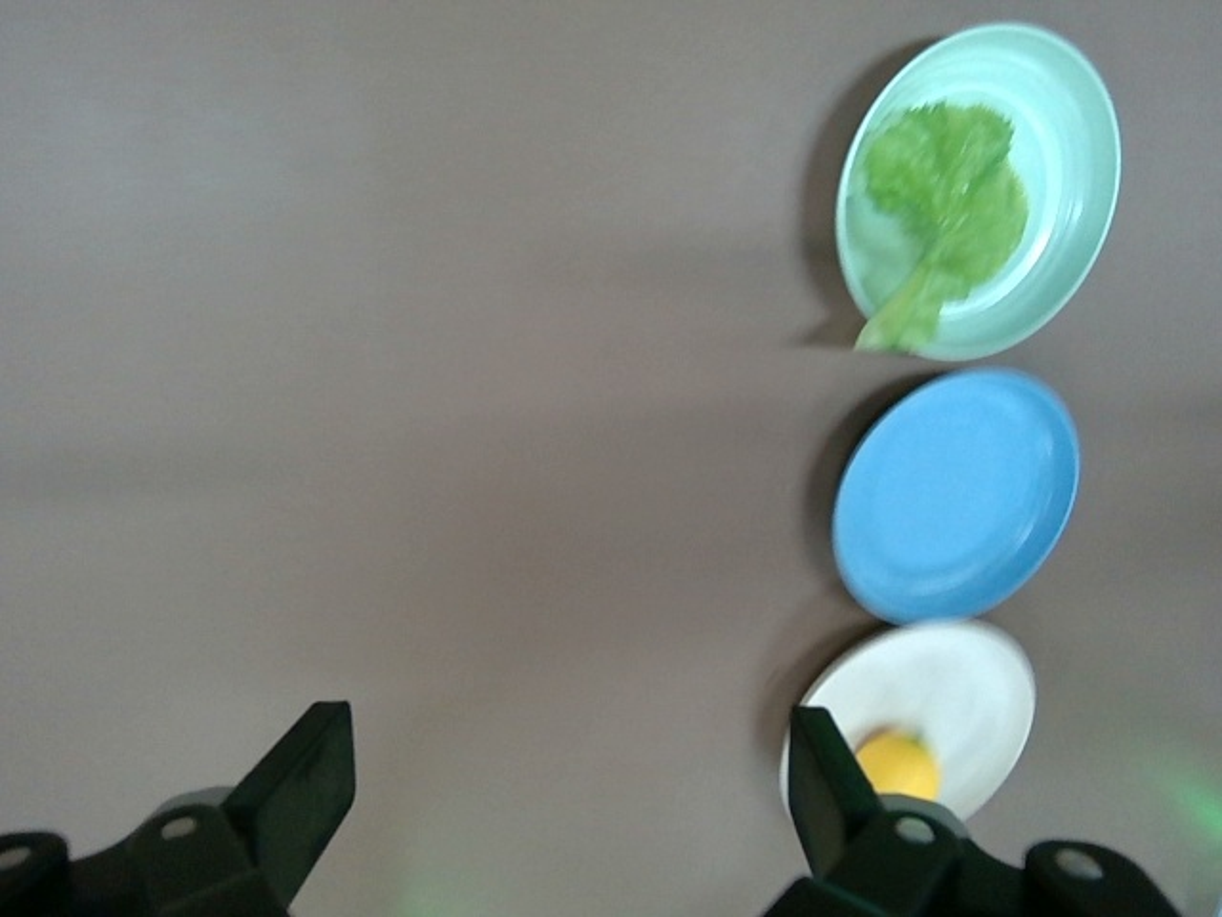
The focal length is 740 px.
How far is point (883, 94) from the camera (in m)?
0.426
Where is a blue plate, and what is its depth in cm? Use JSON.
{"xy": [957, 495], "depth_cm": 55.8}
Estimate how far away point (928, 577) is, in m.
0.577
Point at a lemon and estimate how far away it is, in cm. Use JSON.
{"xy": [898, 765], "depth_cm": 59.3}
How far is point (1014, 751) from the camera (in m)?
0.647
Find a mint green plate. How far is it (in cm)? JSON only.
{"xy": [1016, 67], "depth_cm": 44.8}
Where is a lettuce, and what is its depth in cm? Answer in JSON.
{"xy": [940, 172], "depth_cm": 46.0}
